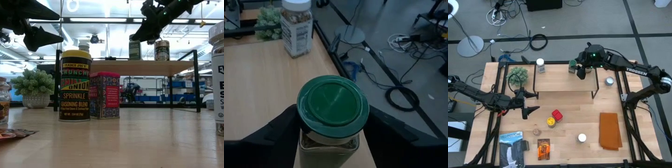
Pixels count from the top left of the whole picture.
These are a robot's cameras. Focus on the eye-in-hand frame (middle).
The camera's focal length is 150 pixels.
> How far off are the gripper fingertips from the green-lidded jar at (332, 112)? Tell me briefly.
Distance from the claw tips to the green-lidded jar at (332, 112) is estimated at 2.2 cm.
